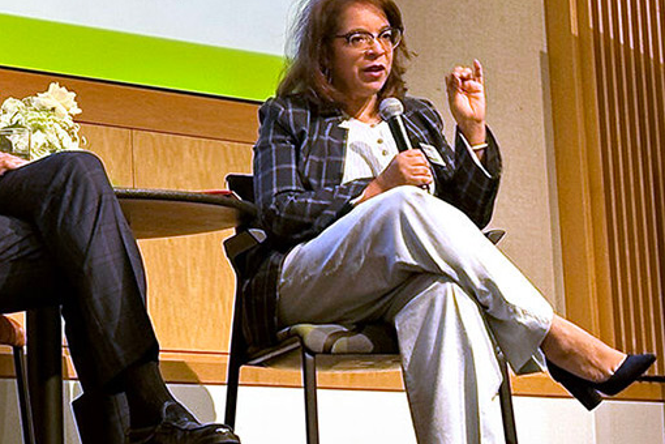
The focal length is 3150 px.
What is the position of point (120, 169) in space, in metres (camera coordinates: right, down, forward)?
(-0.51, -0.13, 7.57)

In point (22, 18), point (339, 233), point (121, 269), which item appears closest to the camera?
point (121, 269)

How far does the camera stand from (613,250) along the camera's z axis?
9.23 meters

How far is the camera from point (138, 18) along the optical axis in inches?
310

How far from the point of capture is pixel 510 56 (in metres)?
9.14

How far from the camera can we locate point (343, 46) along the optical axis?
6.21 metres

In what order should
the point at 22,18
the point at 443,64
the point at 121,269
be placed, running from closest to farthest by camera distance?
the point at 121,269 < the point at 22,18 < the point at 443,64

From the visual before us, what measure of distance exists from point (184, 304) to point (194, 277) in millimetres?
97

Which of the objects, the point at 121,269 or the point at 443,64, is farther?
the point at 443,64

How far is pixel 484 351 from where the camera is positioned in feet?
17.2

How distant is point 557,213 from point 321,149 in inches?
126

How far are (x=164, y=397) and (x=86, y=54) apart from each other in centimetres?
334

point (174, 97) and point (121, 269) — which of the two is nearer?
point (121, 269)

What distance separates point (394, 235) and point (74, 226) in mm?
822

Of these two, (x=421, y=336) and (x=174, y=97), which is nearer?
(x=421, y=336)

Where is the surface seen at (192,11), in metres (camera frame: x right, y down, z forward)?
(-0.36, -0.54, 8.05)

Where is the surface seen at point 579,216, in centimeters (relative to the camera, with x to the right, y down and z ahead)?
(71, -2, 910)

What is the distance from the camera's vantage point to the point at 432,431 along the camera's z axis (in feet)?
16.9

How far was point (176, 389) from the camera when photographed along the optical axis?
7001 mm

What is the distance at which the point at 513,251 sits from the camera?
8977 millimetres

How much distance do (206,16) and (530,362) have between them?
9.41 feet

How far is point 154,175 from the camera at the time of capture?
25.1 feet

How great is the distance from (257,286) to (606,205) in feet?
11.5
